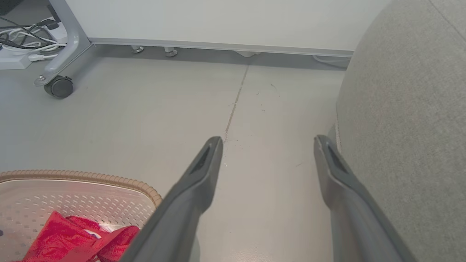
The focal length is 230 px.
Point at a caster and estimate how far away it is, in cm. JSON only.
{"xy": [58, 87], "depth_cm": 56.1}
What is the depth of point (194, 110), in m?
0.543
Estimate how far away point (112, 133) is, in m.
0.498
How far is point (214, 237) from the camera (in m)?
0.355
